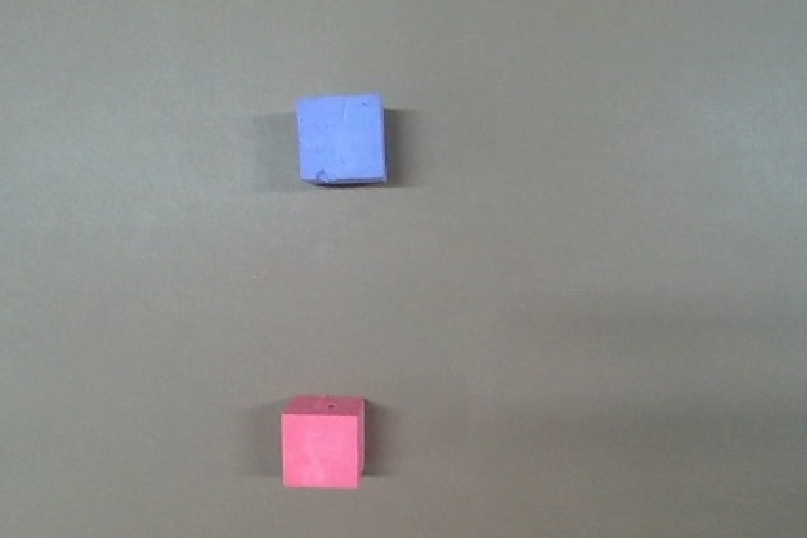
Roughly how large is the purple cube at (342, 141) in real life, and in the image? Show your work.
Real size ~ 6.5 cm
Endpoints: (340, 95), (344, 186)
Size in the image = sqrt((344 - 340)**2 + (186 - 95)**2) = 91 px
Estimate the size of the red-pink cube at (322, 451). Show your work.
Real size ~ 7.6 cm
Endpoints: (321, 487), (325, 395)
Size in the image = sqrt((325 - 321)**2 + (487 - 395)**2) = 92 px
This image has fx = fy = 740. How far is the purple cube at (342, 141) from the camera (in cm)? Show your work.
Distance = focal length * real size / size in the image = 740 * 6.5 / 91 = 52.9 cm
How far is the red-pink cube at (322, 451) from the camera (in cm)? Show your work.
Distance = focal length * real size / size in the image = 740 * 7.6 / 92 = 61.1 cm
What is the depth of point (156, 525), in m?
0.654
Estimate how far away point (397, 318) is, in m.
0.616
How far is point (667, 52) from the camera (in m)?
0.575
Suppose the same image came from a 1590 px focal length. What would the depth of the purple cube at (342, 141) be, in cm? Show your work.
Distance = focal length * real size / size in the image = 1590 * 6.5 / 91 = 113.6 cm
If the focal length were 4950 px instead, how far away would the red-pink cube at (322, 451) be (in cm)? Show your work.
Distance = focal length * real size / size in the image = 4950 * 7.6 / 92 = 408.9 cm
